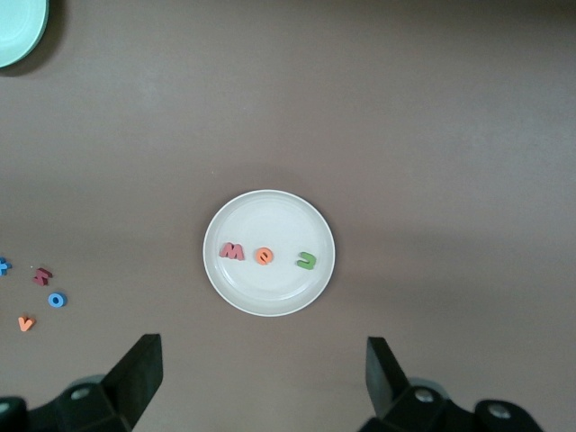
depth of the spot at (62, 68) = 51 cm
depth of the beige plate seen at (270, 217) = 53 cm
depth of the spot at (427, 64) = 49 cm
